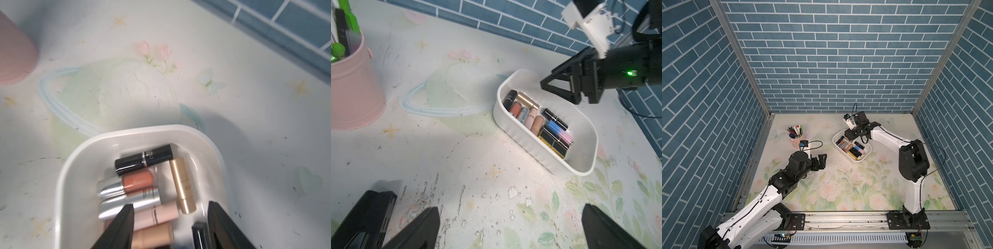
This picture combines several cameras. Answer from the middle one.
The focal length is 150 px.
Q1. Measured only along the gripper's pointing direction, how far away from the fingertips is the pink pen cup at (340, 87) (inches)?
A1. 4.5 in in the pointing direction.

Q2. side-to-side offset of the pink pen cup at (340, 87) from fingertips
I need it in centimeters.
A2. Roughly 19.7 cm to the left.

